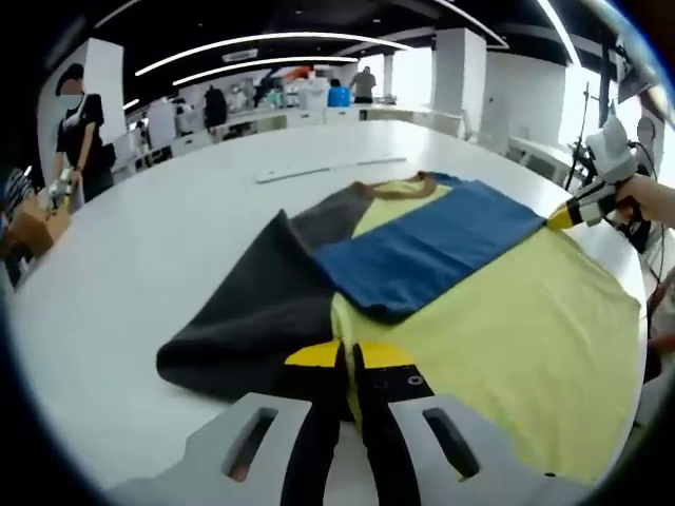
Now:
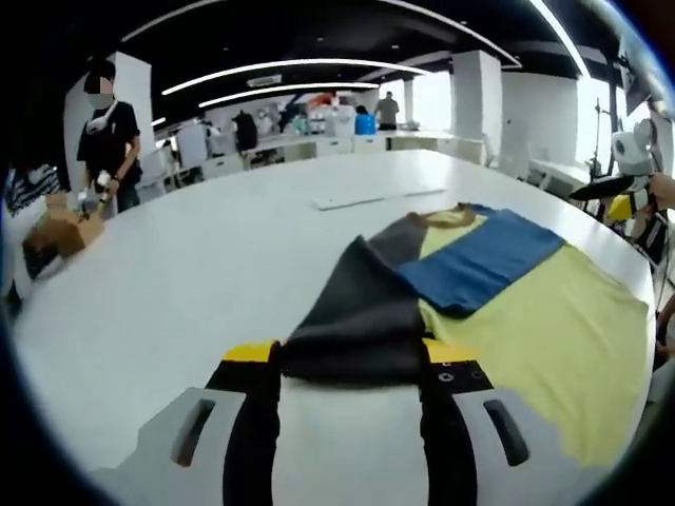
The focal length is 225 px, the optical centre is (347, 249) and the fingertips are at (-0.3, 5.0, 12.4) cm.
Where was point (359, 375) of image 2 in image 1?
[241, 391]
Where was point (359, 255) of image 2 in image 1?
[276, 235]
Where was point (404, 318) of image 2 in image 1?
[307, 322]
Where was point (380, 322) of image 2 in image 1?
[276, 325]
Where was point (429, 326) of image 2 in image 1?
[338, 335]
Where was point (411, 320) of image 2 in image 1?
[315, 326]
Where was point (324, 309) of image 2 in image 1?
[218, 305]
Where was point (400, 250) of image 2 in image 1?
[329, 227]
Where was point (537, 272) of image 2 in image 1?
[509, 258]
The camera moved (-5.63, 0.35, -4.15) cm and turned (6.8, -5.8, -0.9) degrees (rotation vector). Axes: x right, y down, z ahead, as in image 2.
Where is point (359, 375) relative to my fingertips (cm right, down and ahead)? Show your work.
Same point in image 1: (241, 391)
Lens distortion: too large to triangulate
Estimated depth ≈ 13.0 cm
Right of the camera ≈ 0.8 cm
Down from the camera ≈ 8.3 cm
From the fingertips = (right, down, depth) − fingertips = (0.8, 8.3, 13.0) − (-0.3, 5.0, 12.4) = (1.1, 3.3, 0.6) cm
Between the fingers? no
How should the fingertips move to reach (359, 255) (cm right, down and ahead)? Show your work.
Same point in image 1: (276, 235)
Lens distortion: small
With the camera's turn undone = (276, 235) rotated by (-6.8, 5.8, 0.9) degrees = (300, 261)
Shift in x = 300 − 359 = -59 px
Pixels from centre = 300 − 347 = -47 px
Depth = (focal length × move right − pixels from centre × move ahead) / shift = (225 × (-5.63) − (-47) × (-4.15)) / (-59) = (-1266.75 − 195.05) / (-59) = -1461.8 / (-59) = 24.8 cm
Right of the camera = (x − centre x) × depth / focal length = (359 − 347) × 24.8 / 225 = 1.3 cm
Down from the camera = (y − centre y) × depth / focal length = (255 − 249) × 24.8 / 225 = 0.7 cm
From the fingertips = (right, down, depth) − fingertips = (1.3, 0.7, 24.8) − (-0.3, 5.0, 12.4) = (1.6, -4.3, 12.4) cm
Between the fingers? no
